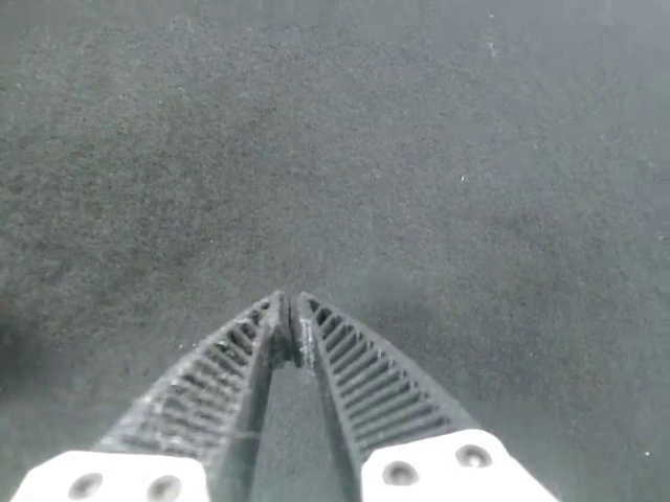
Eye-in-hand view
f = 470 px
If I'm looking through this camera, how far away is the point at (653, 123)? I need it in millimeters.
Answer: 255
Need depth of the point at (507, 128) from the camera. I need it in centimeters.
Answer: 23.8
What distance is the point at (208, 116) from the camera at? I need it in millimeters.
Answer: 214
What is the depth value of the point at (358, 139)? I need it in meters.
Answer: 0.222
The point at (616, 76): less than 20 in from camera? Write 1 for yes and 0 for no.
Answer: 1
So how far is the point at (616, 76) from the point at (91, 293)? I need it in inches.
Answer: 11.2
